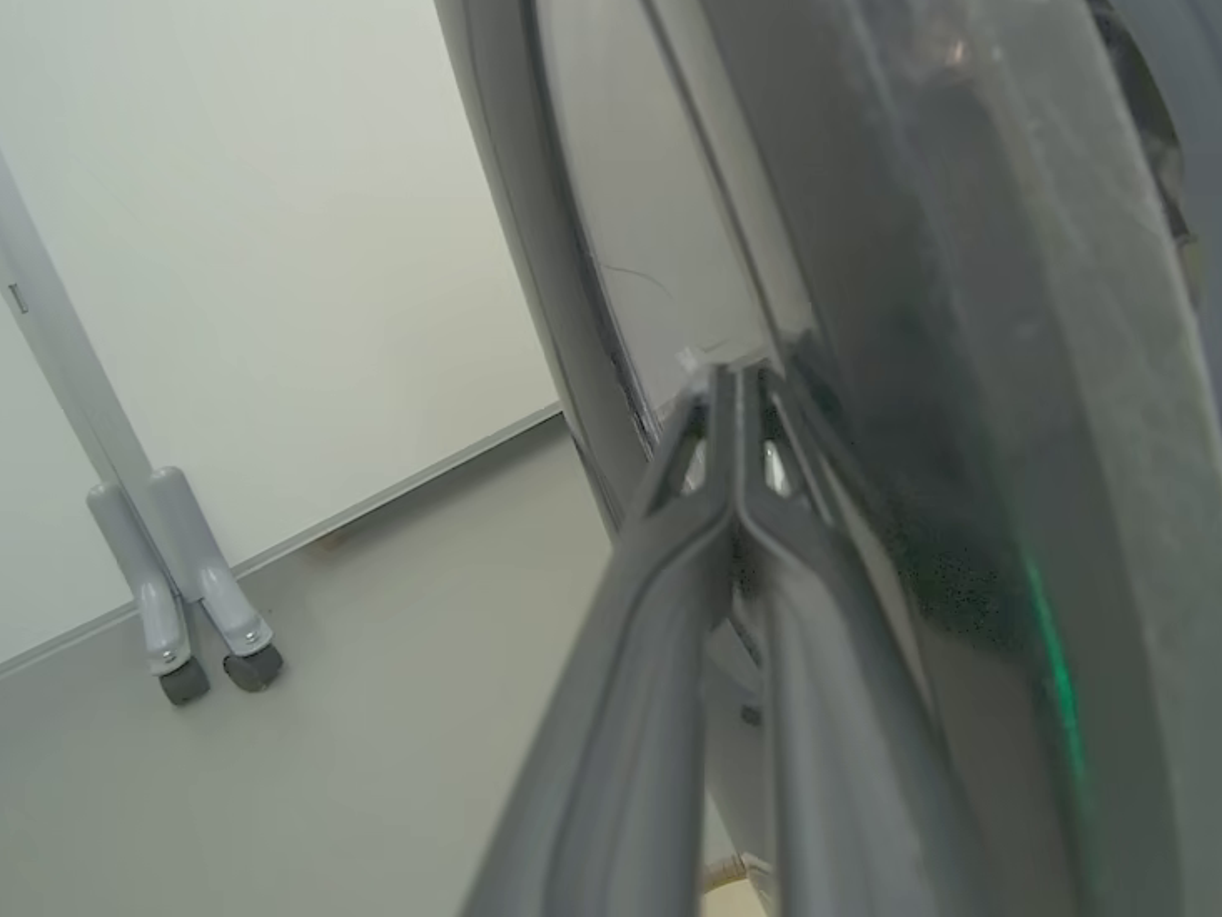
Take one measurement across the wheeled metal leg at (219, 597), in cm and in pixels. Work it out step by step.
Physical span ≈ 28.2 cm
Opposite edges: (155, 472), (266, 687)
Apparent span = sqrt((266 - 155)^2 + (687 - 472)^2) = 242 px
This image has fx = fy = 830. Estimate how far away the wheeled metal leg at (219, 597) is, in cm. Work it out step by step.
Depth = focal length * physical span / apparent span = 830 * 28.2 / 242 = 96.7 cm
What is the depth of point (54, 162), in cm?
85.7
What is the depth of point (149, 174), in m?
0.911
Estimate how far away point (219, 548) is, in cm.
101.4
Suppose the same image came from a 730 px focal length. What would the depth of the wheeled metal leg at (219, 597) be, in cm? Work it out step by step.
Depth = focal length * physical span / apparent span = 730 * 28.2 / 242 = 85.1 cm
